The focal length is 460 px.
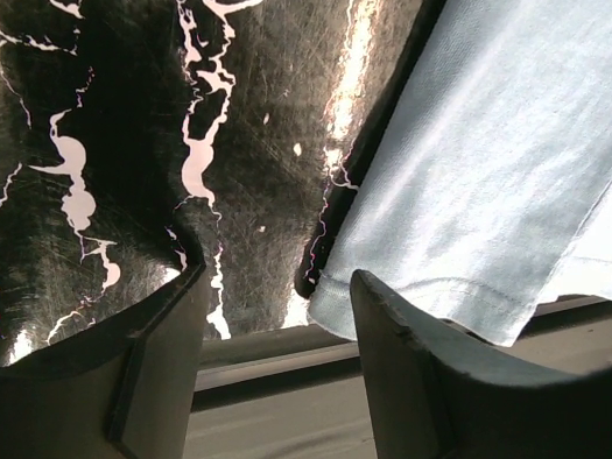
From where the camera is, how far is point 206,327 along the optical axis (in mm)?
169

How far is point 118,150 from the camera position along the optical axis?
0.381 ft

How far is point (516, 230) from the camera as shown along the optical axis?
0.644 ft

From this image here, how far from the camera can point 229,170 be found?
0.437 ft

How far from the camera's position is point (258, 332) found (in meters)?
0.183

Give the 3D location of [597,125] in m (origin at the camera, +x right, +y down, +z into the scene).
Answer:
(0.113, -0.040, 0.179)

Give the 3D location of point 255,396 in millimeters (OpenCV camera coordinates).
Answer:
(-23, 76, 207)

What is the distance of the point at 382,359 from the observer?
0.360 feet

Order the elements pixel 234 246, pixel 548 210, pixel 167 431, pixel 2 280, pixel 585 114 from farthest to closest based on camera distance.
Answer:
pixel 548 210, pixel 585 114, pixel 234 246, pixel 2 280, pixel 167 431

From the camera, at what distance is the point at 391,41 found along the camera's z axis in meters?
0.130

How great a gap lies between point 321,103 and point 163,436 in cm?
9.6

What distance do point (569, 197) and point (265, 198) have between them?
13.4cm

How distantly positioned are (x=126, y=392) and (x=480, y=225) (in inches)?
6.07

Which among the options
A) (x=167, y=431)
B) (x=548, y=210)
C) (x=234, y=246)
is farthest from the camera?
(x=548, y=210)

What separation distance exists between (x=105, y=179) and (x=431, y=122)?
97mm

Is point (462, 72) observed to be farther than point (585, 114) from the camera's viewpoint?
No

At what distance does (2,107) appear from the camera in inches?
3.91

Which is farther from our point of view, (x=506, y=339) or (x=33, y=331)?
(x=506, y=339)

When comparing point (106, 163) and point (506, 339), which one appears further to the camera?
point (506, 339)

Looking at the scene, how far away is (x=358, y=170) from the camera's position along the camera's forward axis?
0.154 meters

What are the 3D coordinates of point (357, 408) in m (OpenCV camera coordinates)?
(0.028, 0.097, 0.250)

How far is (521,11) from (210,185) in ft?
0.346

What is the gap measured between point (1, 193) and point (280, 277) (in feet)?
0.305
